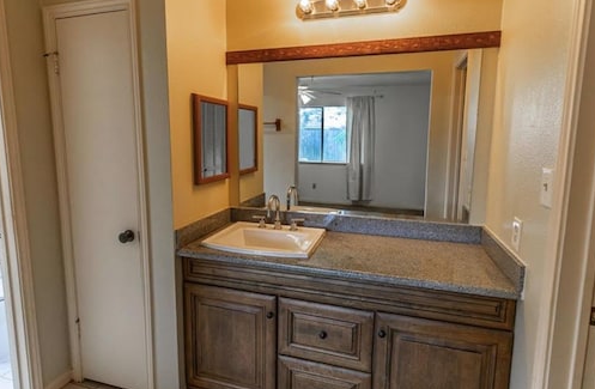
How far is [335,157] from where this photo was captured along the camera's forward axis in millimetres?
2313

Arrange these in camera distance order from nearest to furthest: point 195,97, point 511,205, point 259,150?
point 511,205 < point 195,97 < point 259,150

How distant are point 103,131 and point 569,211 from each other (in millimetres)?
1995

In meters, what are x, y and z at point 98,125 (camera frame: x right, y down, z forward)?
(-1.05, -0.37, 1.77)

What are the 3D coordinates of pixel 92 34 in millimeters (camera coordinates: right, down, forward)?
(-1047, -820, 1692)

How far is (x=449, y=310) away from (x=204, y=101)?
5.15 feet

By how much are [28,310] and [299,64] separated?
2034 millimetres

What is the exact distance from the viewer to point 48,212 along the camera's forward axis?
1866mm

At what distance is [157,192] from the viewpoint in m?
1.72

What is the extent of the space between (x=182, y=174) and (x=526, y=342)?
1635 millimetres

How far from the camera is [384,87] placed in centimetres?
208

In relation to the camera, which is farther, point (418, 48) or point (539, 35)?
point (418, 48)

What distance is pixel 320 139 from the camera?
91.7 inches

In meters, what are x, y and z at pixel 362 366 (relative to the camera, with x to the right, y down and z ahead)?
(0.29, 0.78, 1.61)

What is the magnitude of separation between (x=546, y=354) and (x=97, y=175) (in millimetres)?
2086

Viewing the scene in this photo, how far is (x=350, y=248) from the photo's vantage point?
5.96 ft

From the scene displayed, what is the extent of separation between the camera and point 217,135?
204 centimetres

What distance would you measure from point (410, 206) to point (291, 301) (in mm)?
913

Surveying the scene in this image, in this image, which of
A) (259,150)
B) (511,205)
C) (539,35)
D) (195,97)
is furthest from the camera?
(259,150)

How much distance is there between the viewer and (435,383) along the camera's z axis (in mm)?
1529

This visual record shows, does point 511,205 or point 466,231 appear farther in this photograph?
point 466,231

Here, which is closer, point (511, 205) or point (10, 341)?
point (511, 205)

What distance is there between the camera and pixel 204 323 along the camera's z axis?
183cm
